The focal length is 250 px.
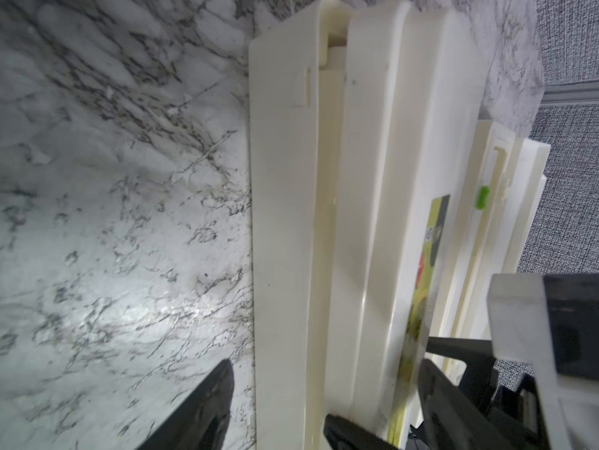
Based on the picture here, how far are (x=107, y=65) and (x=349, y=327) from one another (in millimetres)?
149

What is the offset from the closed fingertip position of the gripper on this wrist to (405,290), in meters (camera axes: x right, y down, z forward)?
(0.037, -0.026, 0.009)

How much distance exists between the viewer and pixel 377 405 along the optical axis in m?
0.12

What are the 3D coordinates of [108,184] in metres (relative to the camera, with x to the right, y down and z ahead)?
(-0.087, -0.017, 0.124)

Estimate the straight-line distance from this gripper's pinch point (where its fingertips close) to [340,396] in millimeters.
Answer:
48

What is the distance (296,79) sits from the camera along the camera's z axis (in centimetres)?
11.1

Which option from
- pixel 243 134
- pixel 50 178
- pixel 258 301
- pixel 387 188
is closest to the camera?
pixel 387 188

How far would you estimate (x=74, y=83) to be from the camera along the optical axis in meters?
0.11

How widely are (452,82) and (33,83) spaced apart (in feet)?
0.51

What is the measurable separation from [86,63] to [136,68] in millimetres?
17

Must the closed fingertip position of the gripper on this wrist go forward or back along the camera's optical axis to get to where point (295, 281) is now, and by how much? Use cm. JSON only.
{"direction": "forward", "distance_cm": 4.3}

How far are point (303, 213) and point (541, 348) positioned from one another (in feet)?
0.34

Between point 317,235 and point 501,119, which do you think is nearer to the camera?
point 317,235

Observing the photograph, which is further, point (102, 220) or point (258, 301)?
point (258, 301)

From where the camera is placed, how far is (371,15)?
82mm

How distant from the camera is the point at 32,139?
107 millimetres

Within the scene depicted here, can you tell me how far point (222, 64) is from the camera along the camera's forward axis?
0.14m

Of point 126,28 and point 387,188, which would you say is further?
point 126,28

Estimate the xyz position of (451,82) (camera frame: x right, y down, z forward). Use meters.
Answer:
(0.054, -0.047, 0.085)

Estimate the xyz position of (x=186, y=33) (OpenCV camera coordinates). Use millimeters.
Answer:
(-53, -85, 125)

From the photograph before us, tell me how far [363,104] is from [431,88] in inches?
0.88

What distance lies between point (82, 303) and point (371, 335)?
138 millimetres

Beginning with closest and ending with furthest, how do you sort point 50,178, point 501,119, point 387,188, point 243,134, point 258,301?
point 387,188 < point 50,178 < point 243,134 < point 258,301 < point 501,119

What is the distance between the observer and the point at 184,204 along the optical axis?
5.67 inches

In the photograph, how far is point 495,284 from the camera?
94 mm

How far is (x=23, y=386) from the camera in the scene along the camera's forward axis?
124mm

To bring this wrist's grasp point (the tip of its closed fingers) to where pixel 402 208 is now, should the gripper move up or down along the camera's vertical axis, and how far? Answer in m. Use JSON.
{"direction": "up", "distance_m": 0.058}
